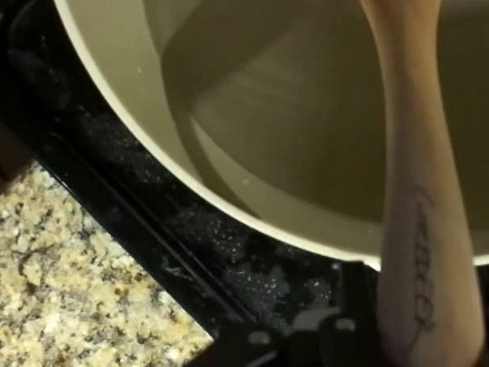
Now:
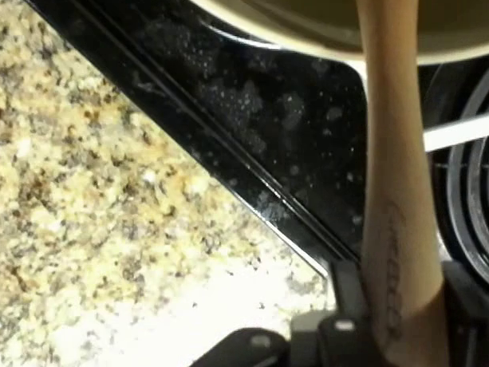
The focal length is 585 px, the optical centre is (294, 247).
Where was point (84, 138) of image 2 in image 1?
[111, 315]
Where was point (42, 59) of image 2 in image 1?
[80, 239]
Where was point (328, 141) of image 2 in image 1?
hidden
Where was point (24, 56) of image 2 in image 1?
[64, 236]
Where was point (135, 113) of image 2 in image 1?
[163, 292]
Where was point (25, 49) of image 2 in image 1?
[65, 229]
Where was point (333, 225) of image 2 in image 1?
out of view
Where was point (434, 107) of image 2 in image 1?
hidden
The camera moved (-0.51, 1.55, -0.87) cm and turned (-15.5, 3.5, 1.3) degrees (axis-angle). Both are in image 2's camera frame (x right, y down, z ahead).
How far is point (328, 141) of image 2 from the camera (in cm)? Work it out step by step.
Match in image 1: hidden, so can't triangulate
Depth by eye ≈ 32.7 cm
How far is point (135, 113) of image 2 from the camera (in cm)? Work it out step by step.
Match in image 1: (163, 292)
Lens distortion: small
Without the rotation = (163, 292) rotated by (15.5, -3.5, -1.3) degrees = (122, 135)
Parallax in y = 135 − 113 = 22 px
Pixels from centre = 135 − 247 = -112 px
Depth = (focal length × move down − pixels from centre × move ahead) / parallax = (585 × 1.55 − (-112) × (-0.87)) / 22 = (906.75 − 97.44) / 22 = 809.31 / 22 = 36.8 cm
